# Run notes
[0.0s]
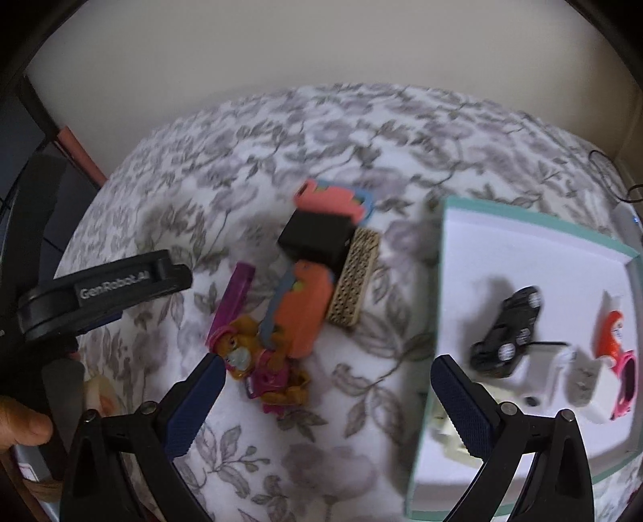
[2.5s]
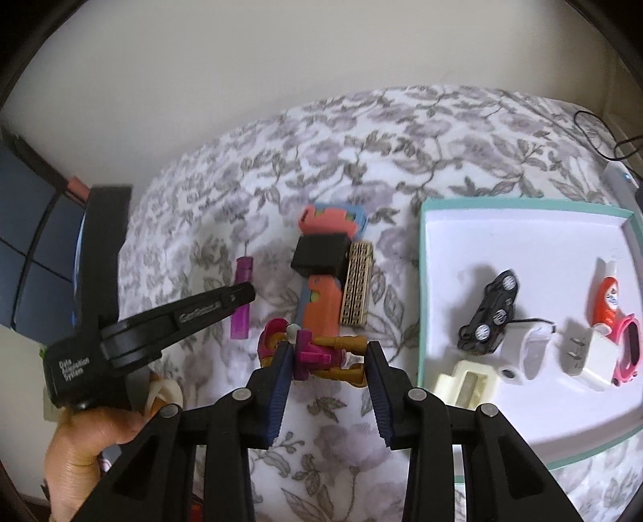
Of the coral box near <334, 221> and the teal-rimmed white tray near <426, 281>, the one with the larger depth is the coral box.
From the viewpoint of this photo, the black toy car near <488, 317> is 14.9 cm away.
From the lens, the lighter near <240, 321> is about 21.7 cm away.
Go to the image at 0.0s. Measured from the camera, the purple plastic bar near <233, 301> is 19.8 cm away.
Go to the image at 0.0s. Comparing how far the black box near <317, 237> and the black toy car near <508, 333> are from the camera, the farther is the black box.
